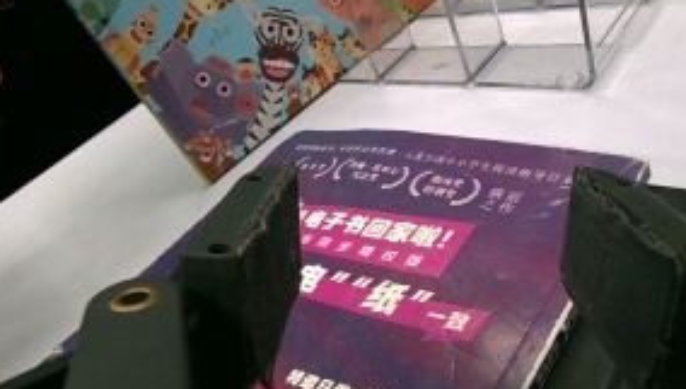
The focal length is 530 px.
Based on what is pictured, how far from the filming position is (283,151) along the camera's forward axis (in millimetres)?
278

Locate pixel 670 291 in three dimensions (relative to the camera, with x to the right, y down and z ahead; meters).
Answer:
(0.044, 0.013, 0.067)

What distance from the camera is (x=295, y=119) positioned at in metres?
0.40

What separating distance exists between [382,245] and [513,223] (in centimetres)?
4.4

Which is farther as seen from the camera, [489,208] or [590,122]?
[590,122]

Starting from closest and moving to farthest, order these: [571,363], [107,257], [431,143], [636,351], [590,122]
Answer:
[636,351]
[571,363]
[431,143]
[590,122]
[107,257]

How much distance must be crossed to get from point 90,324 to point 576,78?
0.922 feet

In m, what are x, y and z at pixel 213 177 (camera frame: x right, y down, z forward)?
(-0.088, -0.012, 0.373)

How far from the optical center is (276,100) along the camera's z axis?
15.29 inches

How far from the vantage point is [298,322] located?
0.17 meters

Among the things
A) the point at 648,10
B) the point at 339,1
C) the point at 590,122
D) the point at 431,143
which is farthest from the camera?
the point at 339,1

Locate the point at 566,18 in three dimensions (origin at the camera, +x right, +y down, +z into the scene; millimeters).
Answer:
(152, -120, 343)

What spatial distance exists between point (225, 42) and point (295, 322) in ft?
0.80

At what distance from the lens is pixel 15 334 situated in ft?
1.08

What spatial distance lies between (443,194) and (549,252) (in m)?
0.05

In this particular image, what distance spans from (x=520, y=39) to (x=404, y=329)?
0.866ft

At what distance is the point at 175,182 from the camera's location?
0.40 meters

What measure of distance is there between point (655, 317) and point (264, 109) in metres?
0.34

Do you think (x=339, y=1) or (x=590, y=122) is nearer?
(x=590, y=122)

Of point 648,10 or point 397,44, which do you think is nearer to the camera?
point 648,10

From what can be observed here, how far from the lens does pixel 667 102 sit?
240mm

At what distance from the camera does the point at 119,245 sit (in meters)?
0.36

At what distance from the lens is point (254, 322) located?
0.258 feet
